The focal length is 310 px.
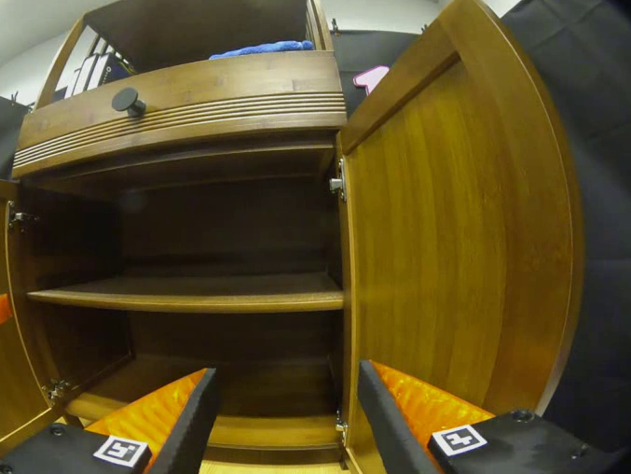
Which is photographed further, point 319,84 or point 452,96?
point 319,84

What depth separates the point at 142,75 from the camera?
1.090ft

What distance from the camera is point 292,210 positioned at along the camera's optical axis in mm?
730

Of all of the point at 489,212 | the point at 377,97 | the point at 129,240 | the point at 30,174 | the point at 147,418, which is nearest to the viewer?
the point at 147,418

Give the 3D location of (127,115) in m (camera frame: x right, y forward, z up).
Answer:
(-0.258, 0.326, 0.199)

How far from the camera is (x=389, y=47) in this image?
88.7 cm

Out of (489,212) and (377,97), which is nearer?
(489,212)

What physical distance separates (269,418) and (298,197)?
57.4cm

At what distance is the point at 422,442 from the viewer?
0.073m

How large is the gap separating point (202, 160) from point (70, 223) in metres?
0.378

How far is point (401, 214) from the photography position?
0.212m

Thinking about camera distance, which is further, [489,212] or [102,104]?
[102,104]

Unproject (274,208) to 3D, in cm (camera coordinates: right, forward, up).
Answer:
(-10.0, 72.7, 8.0)

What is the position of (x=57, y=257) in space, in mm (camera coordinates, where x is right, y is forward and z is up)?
(-508, 427, -43)

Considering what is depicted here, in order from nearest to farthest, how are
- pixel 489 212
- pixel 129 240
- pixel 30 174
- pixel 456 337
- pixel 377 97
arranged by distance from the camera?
pixel 489 212
pixel 456 337
pixel 377 97
pixel 30 174
pixel 129 240

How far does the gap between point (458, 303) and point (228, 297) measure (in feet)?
1.074

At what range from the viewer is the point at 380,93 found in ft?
0.658

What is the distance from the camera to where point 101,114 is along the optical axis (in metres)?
0.322

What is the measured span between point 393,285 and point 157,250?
2.183 ft

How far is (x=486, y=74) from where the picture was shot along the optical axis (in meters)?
0.090

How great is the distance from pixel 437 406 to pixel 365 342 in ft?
0.695

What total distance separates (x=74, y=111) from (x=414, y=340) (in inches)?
22.00

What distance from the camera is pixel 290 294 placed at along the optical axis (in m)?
0.417
